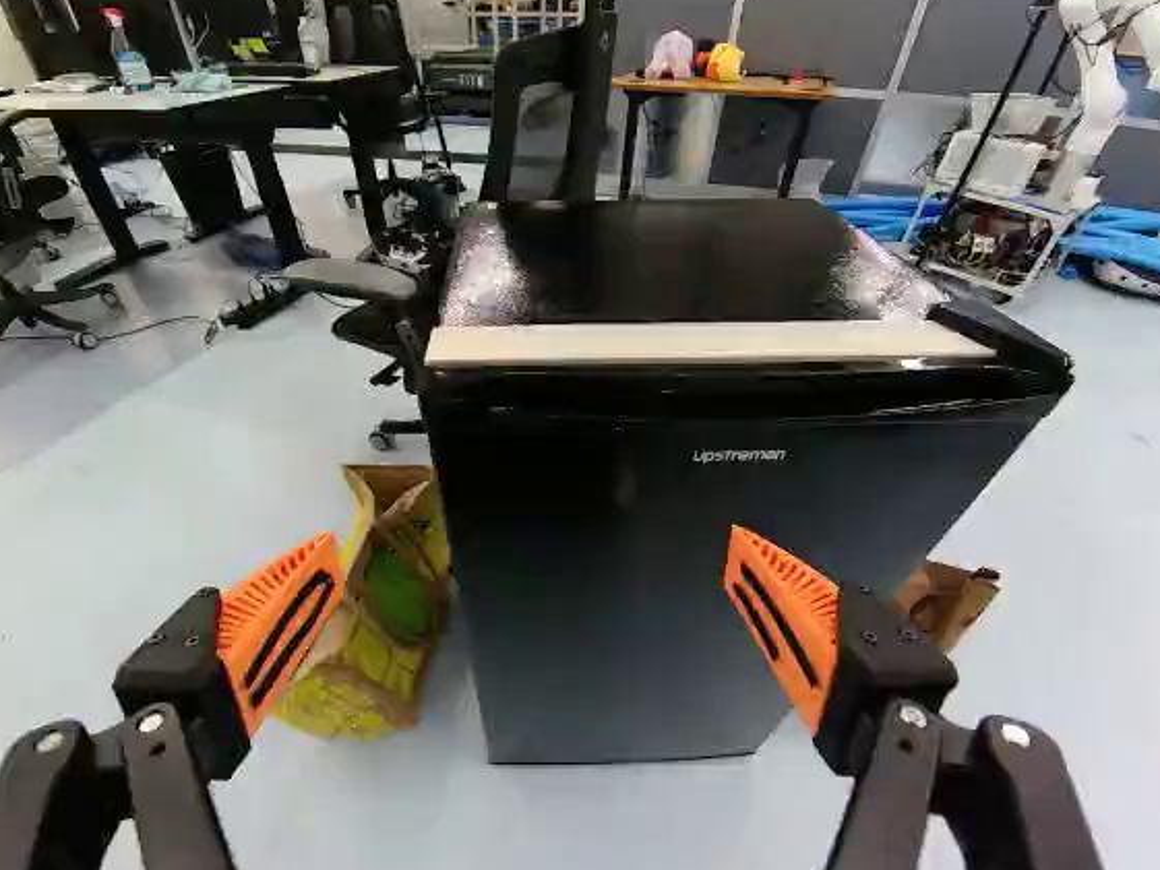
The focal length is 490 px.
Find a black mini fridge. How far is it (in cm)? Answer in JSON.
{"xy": [658, 375], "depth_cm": 33.8}
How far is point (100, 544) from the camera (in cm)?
115.8
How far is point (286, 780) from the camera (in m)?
0.807
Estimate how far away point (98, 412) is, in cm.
154.8
